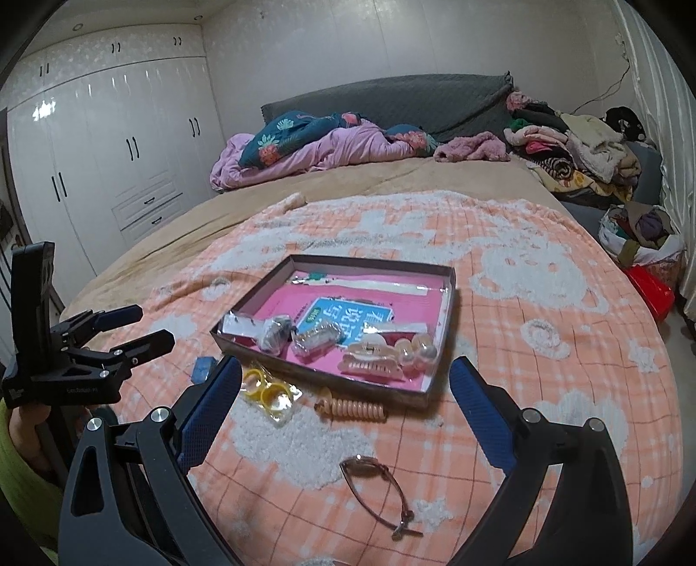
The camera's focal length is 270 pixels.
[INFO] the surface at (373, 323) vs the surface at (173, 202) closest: The surface at (373, 323)
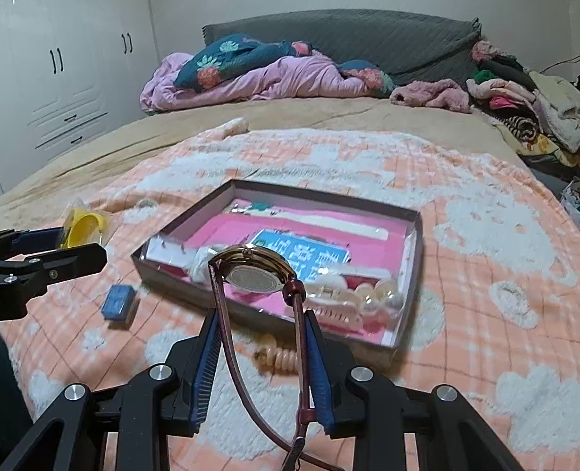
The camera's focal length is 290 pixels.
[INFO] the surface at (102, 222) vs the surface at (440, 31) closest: The surface at (102, 222)
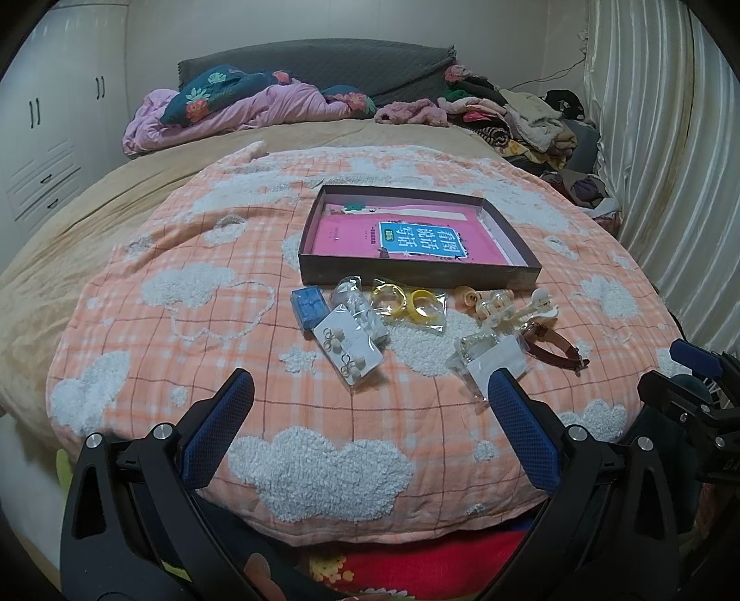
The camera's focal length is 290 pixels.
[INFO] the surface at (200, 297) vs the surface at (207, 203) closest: The surface at (200, 297)
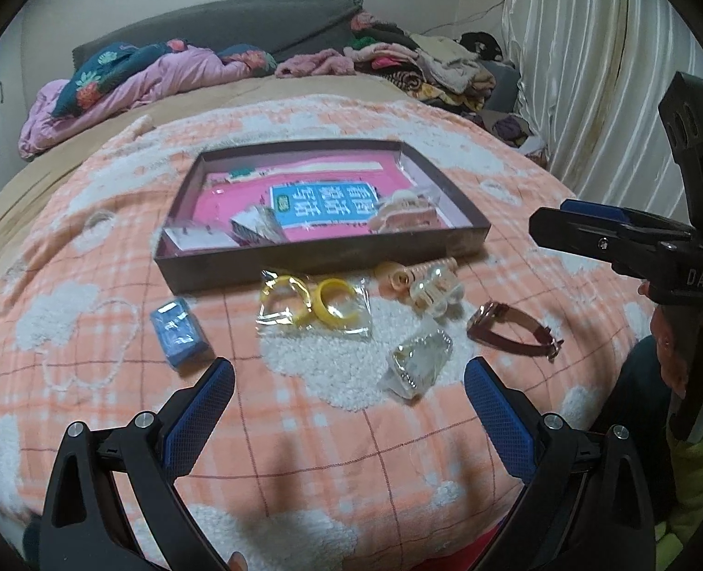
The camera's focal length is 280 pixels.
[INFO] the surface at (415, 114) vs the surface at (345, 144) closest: The surface at (345, 144)
